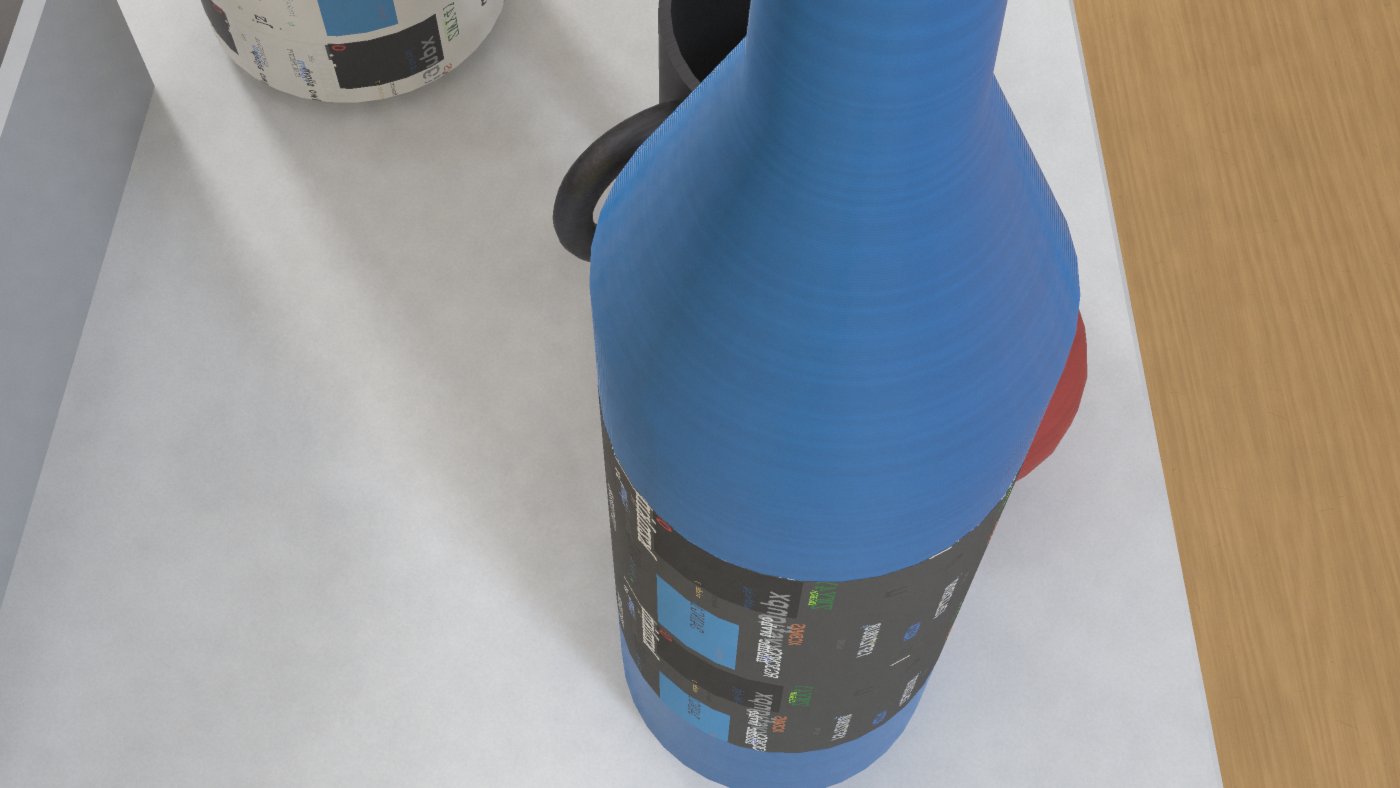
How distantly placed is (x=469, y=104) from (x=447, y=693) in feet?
0.57

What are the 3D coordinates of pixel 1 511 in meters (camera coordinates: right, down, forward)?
(-0.171, 0.029, 0.443)

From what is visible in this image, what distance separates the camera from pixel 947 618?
0.35 meters

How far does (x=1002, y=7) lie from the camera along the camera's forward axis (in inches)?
8.28

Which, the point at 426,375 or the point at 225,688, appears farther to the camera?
the point at 426,375

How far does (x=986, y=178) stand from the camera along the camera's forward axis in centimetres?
23.7

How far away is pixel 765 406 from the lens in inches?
10.03

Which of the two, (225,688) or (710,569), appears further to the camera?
(225,688)

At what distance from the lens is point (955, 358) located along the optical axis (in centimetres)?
25.1

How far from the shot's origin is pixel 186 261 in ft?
1.62

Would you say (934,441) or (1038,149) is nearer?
(934,441)

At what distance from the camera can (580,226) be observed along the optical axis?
443mm

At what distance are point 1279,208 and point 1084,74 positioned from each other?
756 millimetres

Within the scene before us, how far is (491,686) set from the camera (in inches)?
17.40

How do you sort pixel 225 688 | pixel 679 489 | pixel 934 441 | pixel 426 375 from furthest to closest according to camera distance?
1. pixel 426 375
2. pixel 225 688
3. pixel 679 489
4. pixel 934 441

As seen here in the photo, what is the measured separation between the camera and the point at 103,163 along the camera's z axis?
48.5cm

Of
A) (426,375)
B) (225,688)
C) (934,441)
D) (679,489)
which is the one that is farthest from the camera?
(426,375)

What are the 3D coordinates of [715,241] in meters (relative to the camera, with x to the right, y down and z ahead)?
(0.002, -0.021, 0.244)

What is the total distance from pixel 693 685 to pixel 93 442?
19.0 cm

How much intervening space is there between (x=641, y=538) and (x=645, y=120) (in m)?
0.14

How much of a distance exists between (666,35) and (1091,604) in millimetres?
176

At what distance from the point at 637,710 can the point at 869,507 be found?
187 mm

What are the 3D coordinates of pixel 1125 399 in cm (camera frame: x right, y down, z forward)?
(11.2, 0.1, 47.8)
